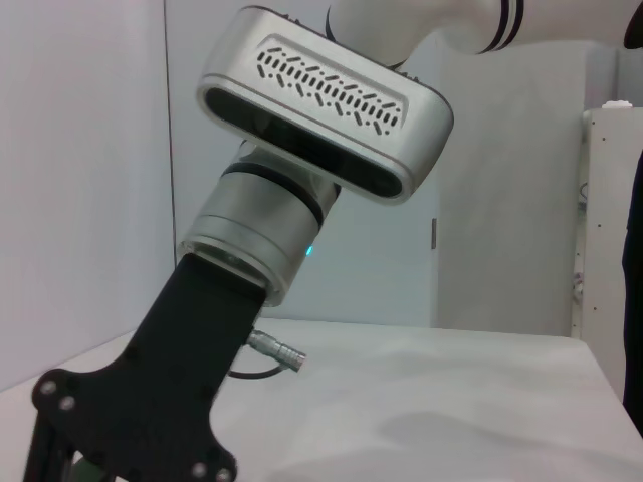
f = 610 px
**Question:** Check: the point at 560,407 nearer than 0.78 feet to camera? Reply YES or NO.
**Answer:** NO

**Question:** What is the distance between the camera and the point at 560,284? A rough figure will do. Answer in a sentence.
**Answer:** From the viewpoint of this photo, the point at 560,284 is 6 feet away.

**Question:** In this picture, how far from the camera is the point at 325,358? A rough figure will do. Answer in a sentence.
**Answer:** The depth at the point at 325,358 is 2 feet.

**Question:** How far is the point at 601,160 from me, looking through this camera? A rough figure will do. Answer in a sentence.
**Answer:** From the lens, the point at 601,160 is about 6 feet away.

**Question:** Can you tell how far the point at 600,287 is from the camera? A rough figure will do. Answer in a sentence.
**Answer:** The estimated depth of the point at 600,287 from the camera is 6 feet.

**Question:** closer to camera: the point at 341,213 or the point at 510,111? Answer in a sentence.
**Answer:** The nearer to the camera, of the point at 341,213 and the point at 510,111, is the point at 341,213.

